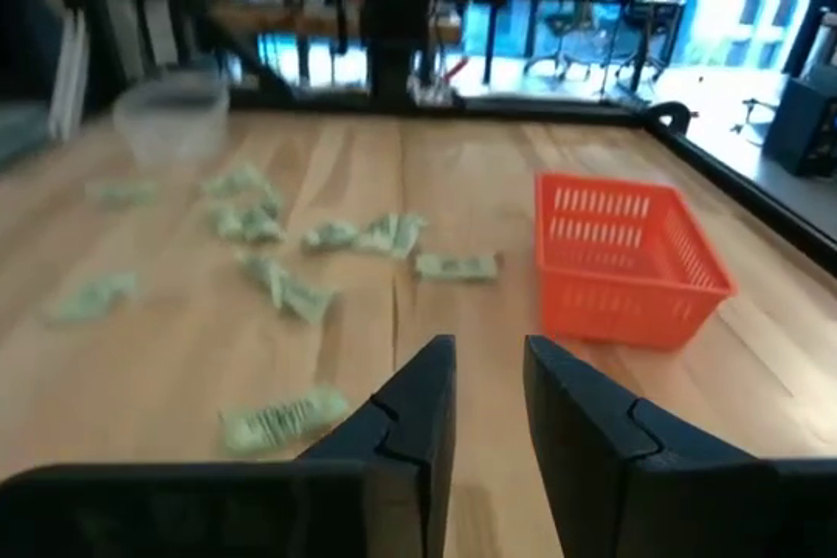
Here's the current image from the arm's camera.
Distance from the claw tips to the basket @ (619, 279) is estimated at 0.189 m.
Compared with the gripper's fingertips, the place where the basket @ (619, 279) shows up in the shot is higher.
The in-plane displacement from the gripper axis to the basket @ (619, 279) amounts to 0.081 m to the right and 0.044 m down.
